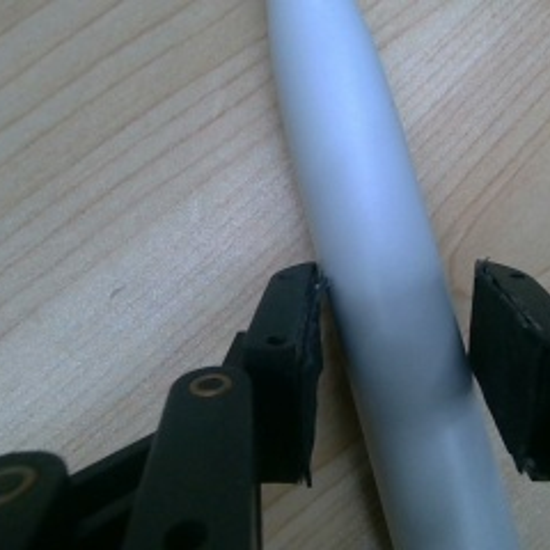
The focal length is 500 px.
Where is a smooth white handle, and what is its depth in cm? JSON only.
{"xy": [436, 473], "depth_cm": 9.6}
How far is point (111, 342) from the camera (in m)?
0.110
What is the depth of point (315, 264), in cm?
9.3
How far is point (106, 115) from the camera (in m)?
0.113
